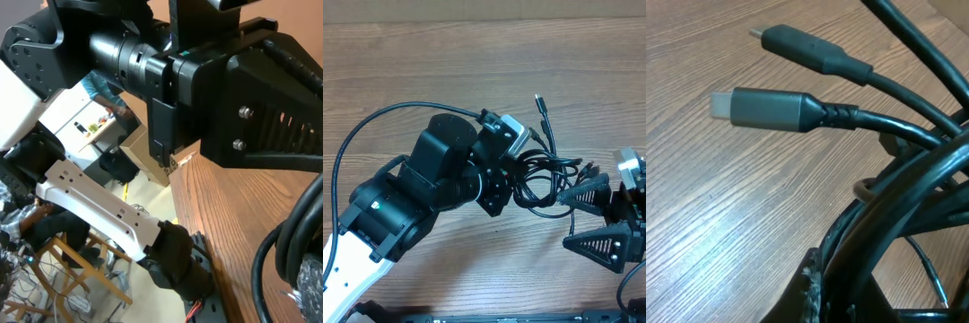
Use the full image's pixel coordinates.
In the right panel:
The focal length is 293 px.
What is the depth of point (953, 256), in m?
0.457
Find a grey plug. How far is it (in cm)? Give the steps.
Location: (755, 106)
Edge pixels: (782, 130), (785, 91)
Size in the image = √((785 - 782)² + (130 - 91)²) = 39 px
True size ≈ 1.3 cm
Depth = focal length · true size / size in the image = 293 · 1.3 / 39 = 9.8 cm
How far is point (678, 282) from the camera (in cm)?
32.5
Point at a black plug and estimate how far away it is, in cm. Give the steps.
Location: (804, 47)
Edge pixels: (810, 69), (822, 39)
Size in the image = √((822 - 810)² + (69 - 39)²) = 32 px
True size ≈ 1.1 cm
Depth = focal length · true size / size in the image = 293 · 1.1 / 32 = 10.1 cm
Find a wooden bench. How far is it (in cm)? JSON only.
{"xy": [651, 215], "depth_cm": 34.5}
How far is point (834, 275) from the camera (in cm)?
7.7
